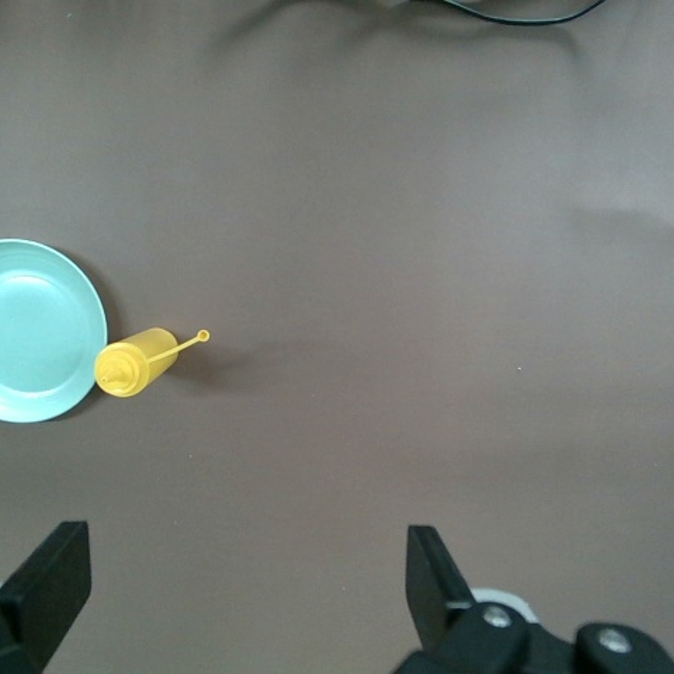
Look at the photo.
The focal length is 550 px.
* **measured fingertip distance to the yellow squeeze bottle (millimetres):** 317
